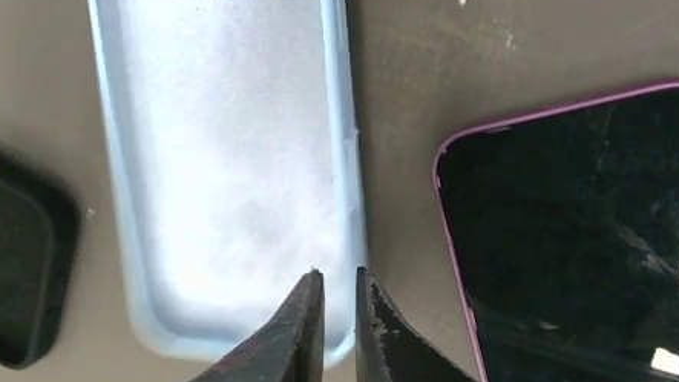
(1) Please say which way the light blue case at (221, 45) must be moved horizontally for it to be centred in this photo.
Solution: right
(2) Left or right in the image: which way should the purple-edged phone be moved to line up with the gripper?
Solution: left
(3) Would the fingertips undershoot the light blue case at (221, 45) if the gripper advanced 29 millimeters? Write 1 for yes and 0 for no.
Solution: 1
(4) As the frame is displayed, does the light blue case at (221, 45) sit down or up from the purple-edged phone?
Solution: up
